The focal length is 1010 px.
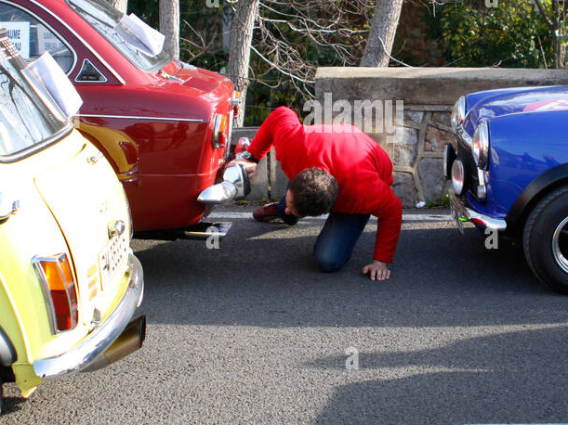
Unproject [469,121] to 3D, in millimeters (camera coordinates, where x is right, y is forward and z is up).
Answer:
(1148, 6130, 564)

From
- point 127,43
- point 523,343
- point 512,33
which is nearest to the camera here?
point 523,343

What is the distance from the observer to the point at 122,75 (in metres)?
5.75

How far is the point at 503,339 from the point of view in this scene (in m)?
5.11

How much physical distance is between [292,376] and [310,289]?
128 centimetres

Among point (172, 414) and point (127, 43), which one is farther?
point (127, 43)

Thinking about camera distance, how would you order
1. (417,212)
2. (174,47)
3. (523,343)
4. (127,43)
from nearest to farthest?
(523,343) → (127,43) → (417,212) → (174,47)

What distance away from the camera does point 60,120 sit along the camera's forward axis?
15.0ft

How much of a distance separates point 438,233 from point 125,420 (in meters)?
3.35

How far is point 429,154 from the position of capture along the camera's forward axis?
769 centimetres

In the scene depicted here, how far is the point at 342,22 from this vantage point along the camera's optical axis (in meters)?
15.3

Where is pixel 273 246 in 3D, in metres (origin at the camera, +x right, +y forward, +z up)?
(-0.07, 6.87, -0.23)

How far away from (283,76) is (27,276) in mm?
11623

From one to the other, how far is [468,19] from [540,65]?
125 cm

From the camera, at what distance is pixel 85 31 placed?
5.77 metres

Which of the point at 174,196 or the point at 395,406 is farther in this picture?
the point at 174,196

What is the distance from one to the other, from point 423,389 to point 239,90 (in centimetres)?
711

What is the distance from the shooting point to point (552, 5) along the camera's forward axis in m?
13.5

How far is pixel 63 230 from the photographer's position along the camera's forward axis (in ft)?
12.7

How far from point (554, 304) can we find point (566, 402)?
129 centimetres

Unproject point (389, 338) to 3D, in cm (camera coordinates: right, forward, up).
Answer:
(54, 516, -64)

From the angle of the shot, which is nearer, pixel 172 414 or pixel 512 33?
pixel 172 414

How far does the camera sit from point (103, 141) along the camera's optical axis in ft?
18.7
